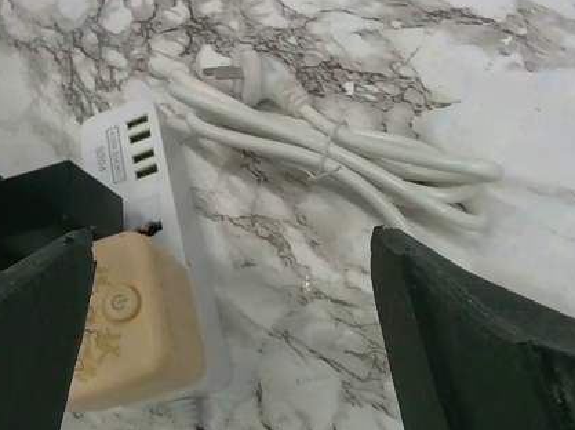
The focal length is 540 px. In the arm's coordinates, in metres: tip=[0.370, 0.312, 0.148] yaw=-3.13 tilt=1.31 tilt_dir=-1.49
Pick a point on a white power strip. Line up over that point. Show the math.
White power strip: pixel (133, 155)
Where the gripper would land: (315, 320)
Gap right in the image ≈ -0.088 m
Gap up in the image ≈ 0.087 m
Image right, in the arm's axes = (cos(yaw), sin(yaw)) = (cos(-3.13), sin(-3.13)) = (-1.000, -0.012)
Image up, in the arm's axes = (-sin(yaw), cos(yaw)) = (0.012, -1.000)
Move = gap right * image right + gap up * image up = -0.088 * (-1.000, -0.012) + 0.087 * (0.012, -1.000) = (0.089, -0.086) m
New position = tip + move = (0.370, 0.312) + (0.089, -0.086) = (0.459, 0.226) m
Length of the move = sqrt(0.089^2 + (-0.086)^2) = 0.124 m
Lined up before moving (within 0.02 m)? 0.124 >= 0.02, so no
